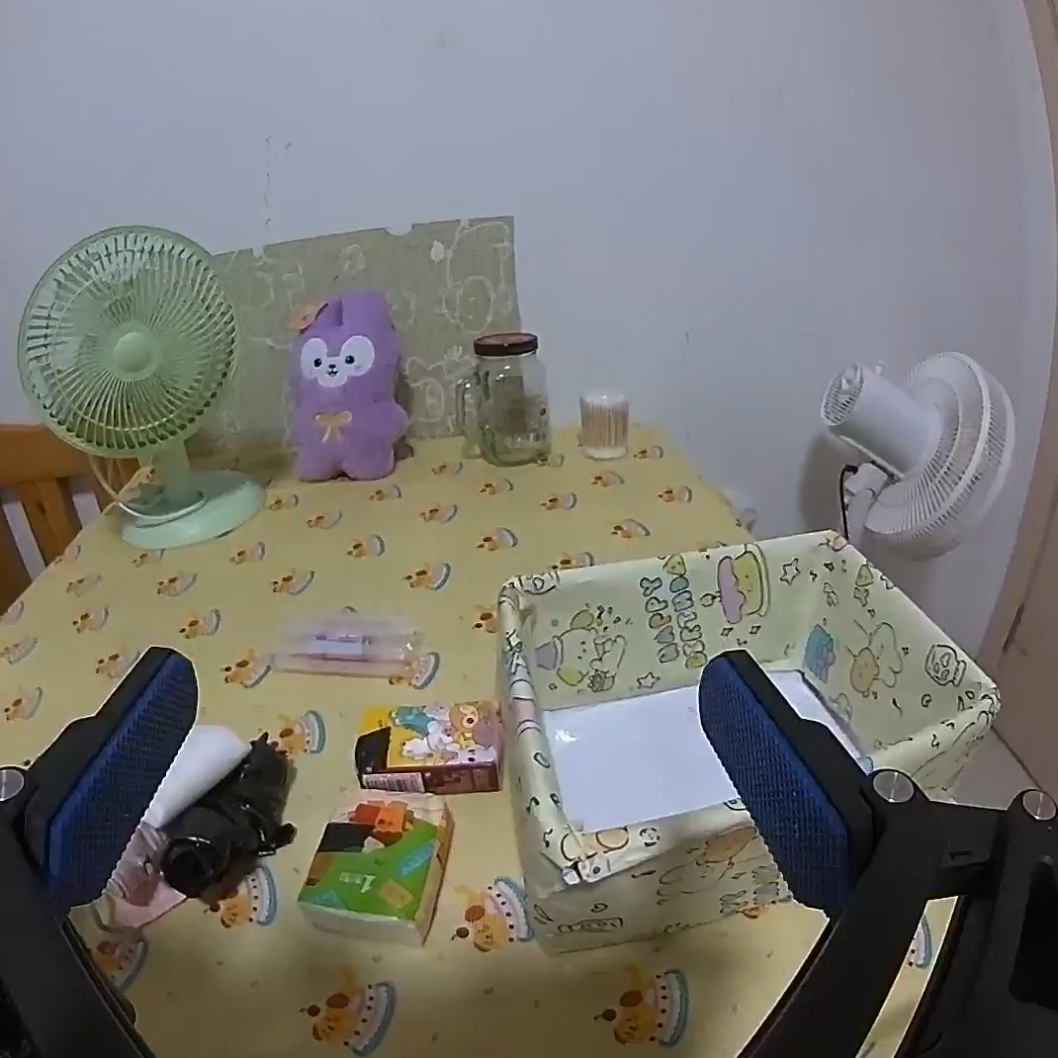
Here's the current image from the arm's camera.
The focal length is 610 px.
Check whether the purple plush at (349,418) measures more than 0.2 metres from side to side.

No

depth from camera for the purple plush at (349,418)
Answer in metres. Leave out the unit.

0.684

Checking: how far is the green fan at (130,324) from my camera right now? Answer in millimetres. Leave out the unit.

475

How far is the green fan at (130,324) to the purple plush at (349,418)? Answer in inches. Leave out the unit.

10.9

